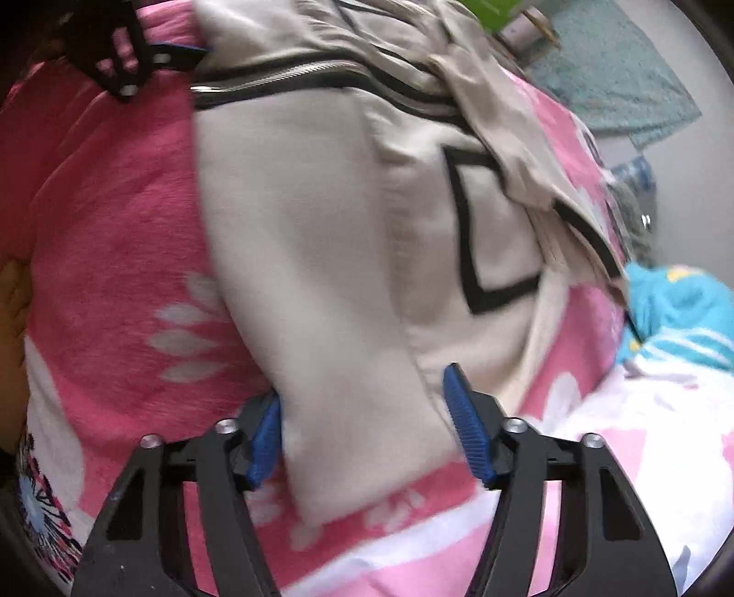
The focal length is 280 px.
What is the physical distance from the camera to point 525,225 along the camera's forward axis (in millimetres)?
190

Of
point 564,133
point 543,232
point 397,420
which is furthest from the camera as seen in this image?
point 564,133

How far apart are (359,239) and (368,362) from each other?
5.5 cm

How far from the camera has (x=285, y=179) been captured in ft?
0.347

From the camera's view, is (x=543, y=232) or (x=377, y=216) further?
(x=543, y=232)

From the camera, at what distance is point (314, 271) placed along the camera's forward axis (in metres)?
0.114

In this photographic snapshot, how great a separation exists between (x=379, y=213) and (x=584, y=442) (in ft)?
0.403

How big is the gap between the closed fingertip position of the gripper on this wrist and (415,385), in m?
0.019

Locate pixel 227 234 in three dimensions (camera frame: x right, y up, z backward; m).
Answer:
(-0.056, 0.025, -0.095)

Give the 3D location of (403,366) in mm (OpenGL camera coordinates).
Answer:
(13, -31, -131)

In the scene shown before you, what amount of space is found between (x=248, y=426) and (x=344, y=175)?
10.6cm

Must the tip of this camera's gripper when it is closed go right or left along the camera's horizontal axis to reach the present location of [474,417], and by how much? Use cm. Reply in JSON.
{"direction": "right", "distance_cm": 3.0}

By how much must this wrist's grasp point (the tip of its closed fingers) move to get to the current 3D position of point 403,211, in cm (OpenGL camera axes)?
(1.3, 7.9, -0.4)

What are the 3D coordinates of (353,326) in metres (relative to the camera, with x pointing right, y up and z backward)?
(-0.009, -0.012, -0.122)

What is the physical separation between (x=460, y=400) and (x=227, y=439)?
0.253 ft

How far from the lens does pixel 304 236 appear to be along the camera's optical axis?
111mm

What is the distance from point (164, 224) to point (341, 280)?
3.30 inches

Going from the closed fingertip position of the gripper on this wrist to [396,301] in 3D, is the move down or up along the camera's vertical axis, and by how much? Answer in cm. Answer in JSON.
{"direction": "up", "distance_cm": 3.5}

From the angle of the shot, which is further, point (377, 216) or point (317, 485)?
point (377, 216)

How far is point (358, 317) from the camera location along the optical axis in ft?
0.406

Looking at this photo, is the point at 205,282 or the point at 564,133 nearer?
the point at 205,282

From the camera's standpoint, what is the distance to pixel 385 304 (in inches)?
5.15

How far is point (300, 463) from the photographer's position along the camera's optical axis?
9.6 centimetres

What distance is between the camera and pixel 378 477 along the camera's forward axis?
11.7cm

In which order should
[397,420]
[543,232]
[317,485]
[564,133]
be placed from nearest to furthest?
[317,485]
[397,420]
[543,232]
[564,133]

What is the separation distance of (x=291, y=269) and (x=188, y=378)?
0.220 ft

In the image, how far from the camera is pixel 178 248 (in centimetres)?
9.6
